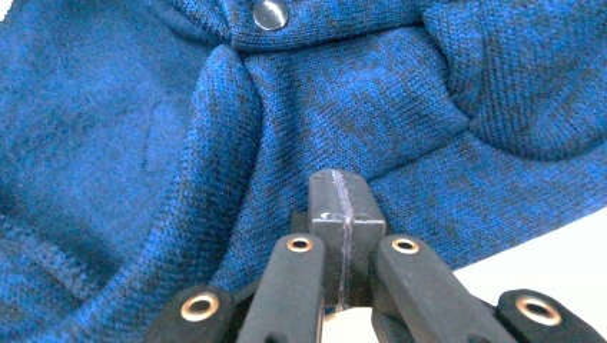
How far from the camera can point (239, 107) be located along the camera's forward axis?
133mm

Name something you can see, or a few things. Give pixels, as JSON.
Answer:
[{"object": "round metal snap", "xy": [269, 13]}]

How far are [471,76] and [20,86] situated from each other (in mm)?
217

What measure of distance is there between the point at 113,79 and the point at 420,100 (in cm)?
15.2

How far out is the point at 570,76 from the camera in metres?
0.131

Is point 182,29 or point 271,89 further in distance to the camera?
point 182,29

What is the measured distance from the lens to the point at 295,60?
148 millimetres

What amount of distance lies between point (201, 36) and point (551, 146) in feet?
0.551

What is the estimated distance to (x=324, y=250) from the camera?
0.068m

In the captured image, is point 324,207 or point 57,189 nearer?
point 324,207

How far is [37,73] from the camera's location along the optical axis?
162 mm

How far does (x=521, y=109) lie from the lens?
12.9cm

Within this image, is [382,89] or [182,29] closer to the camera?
[382,89]

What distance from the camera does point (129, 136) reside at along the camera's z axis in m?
0.148

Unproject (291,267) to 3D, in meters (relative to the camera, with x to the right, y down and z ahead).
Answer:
(-0.002, 0.020, 0.063)

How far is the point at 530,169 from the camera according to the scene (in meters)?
0.128

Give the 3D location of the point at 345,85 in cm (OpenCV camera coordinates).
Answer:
(1.9, -3.9, 14.1)

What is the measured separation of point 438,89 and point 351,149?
46mm
